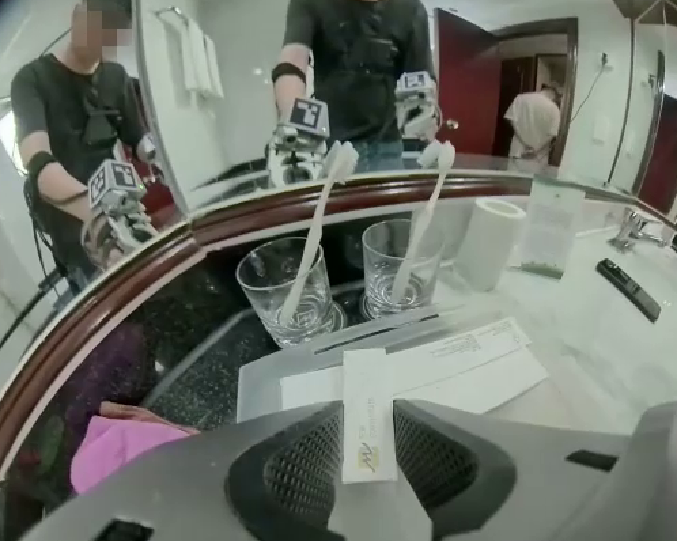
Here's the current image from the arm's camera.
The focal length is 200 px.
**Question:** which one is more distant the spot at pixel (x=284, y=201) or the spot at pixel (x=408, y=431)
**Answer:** the spot at pixel (x=284, y=201)

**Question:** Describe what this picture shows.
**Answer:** A gripper holds a narrow white packet over a tray on a bathroom counter, with two glasses holding white toothbrushes, a pink cloth and a mirror reflecting a person wearing devices on their hands.

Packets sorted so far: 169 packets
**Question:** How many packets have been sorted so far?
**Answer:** So far, 169 packets have been sorted.

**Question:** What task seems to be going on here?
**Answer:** Toiletries seem to be being tidied on a bathroom counter, with a white packet being put into or taken from a tray.

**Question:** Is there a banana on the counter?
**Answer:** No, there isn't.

